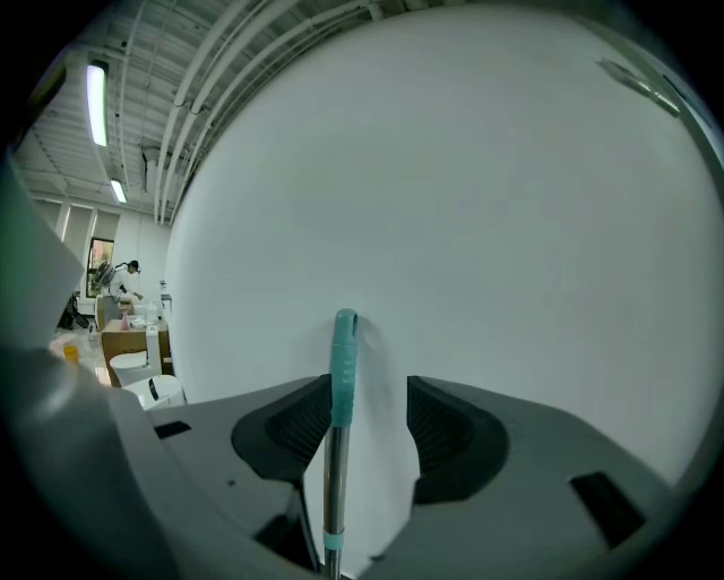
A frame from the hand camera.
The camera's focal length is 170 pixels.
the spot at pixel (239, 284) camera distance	23.1cm.
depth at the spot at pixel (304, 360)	17.2cm.
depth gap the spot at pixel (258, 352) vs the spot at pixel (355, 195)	3.1cm.
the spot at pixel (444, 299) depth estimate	12.9cm.
